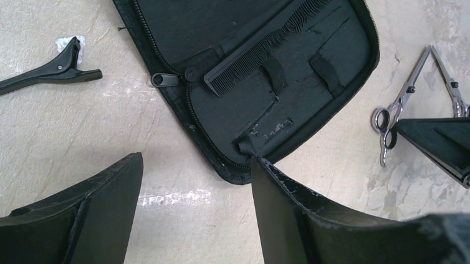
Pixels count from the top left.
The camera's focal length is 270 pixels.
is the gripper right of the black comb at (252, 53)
No

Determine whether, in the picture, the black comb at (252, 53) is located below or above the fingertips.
In the picture, the black comb at (252, 53) is above the fingertips.

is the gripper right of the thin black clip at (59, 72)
Yes

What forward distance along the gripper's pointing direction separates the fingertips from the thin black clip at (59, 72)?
38 mm in the pointing direction.

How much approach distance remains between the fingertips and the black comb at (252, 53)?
Estimated 96 mm.

